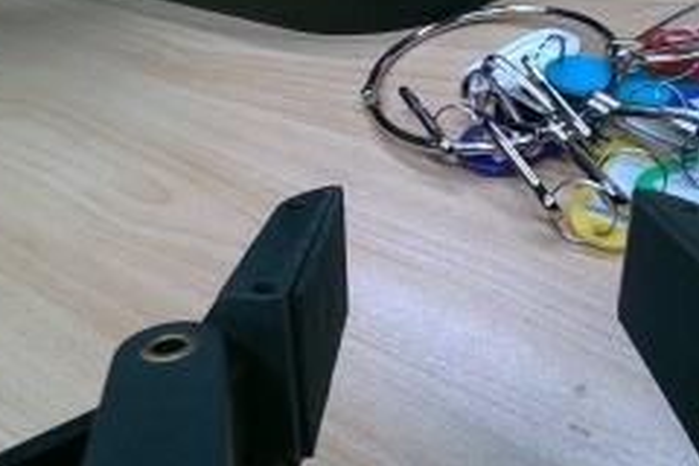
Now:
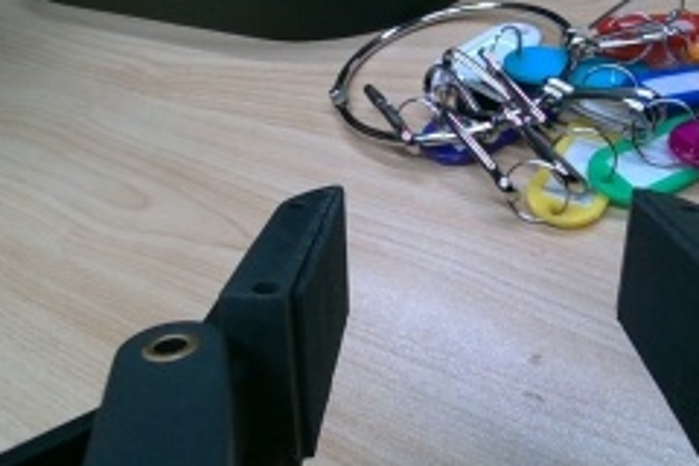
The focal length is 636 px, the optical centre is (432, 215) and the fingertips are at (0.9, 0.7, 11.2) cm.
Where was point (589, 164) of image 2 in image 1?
[636, 185]
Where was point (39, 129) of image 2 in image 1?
[54, 111]
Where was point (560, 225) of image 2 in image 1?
[606, 248]
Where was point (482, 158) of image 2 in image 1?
[524, 172]
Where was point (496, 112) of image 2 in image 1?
[539, 124]
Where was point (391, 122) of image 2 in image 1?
[427, 127]
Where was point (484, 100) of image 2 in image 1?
[526, 110]
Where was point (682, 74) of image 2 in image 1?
out of view
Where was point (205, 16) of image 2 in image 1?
[229, 1]
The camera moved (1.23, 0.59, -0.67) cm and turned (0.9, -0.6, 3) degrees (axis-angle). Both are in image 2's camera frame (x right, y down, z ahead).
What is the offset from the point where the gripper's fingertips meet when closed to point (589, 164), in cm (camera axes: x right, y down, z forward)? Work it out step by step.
Match in image 1: (636, 185)
Lens distortion: small
Without the rotation = (636, 185) rotated by (-0.9, 0.6, -3) degrees = (642, 184)
Parallax in x = 642 − 589 = 53 px
Pixels from centre = 642 − 432 = 210 px
Depth = (focal length × move right − pixels from centre × move ahead) / parallax = (636 × 1.23 − 210 × (-0.67)) / 53 = (782.28 − (-140.7)) / 53 = 922.98 / 53 = 17.4 cm
Right of the camera = (x − centre x) × depth / focal length = (589 − 432) × 17.4 / 636 = 4.3 cm
Down from the camera = (y − centre y) × depth / focal length = (164 − 215) × 17.4 / 636 = -1.4 cm
From the fingertips = (right, down, depth) − fingertips = (4.3, -1.4, 17.4) − (0.9, 0.7, 11.2) = (3.4, -2.1, 6.2) cm
Between the fingers? no
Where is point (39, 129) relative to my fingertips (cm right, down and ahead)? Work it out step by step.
Match in image 1: (54, 111)
Lens distortion: small, but the parallax is too slight for a reliable depth
Depth ≈ 24.6 cm
Right of the camera ≈ -15.4 cm
Down from the camera ≈ -3.3 cm
From the fingertips = (right, down, depth) − fingertips = (-15.4, -3.3, 24.6) − (0.9, 0.7, 11.2) = (-16.3, -4.0, 13.4) cm
Between the fingers? no
